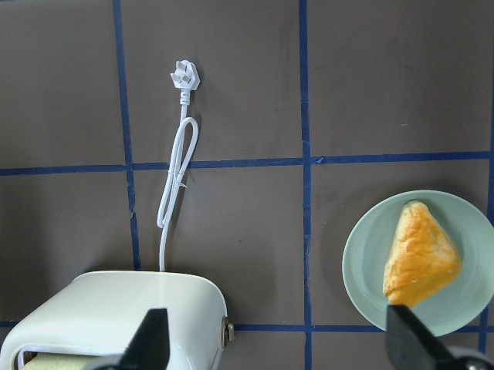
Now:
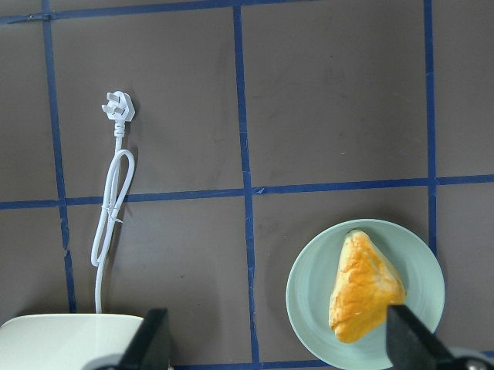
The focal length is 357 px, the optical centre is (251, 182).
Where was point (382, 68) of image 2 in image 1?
[449, 38]
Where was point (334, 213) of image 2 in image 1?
[392, 184]
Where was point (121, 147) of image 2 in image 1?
[186, 115]
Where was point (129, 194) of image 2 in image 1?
[192, 161]
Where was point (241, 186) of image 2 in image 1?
[301, 156]
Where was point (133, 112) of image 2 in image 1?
[199, 81]
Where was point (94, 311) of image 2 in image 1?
[158, 269]
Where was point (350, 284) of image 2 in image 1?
[408, 252]
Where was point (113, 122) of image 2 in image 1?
[180, 90]
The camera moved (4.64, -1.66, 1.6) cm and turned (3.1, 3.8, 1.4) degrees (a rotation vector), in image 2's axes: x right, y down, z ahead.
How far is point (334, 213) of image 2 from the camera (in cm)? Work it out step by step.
Match in image 1: (392, 184)
Lens distortion: small
With the camera's turn undone = (392, 184) rotated by (-3.1, -3.8, -1.4) degrees = (366, 200)
Disparity in x = 366 - 334 = 32 px
Pixels from centre = 366 - 251 = 115 px
Depth = (focal length · move right - pixels from centre · move ahead) / disparity = (357 · 4.64 - 115 · 1.6) / 32 = (1656.48 - 184) / 32 = 1472.48 / 32 = 46.0 cm
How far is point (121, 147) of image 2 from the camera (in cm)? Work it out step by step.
Match in image 1: (186, 115)
Lens distortion: small
With the camera's turn undone = (186, 115) rotated by (-3.1, -3.8, -1.4) degrees = (160, 136)
Disparity in x = 160 - 121 = 39 px
Pixels from centre = 160 - 251 = -91 px
Depth = (focal length · move right - pixels from centre · move ahead) / disparity = (357 · 4.64 - (-91) · 1.6) / 39 = (1656.48 - (-145.6)) / 39 = 1802.08 / 39 = 46.2 cm
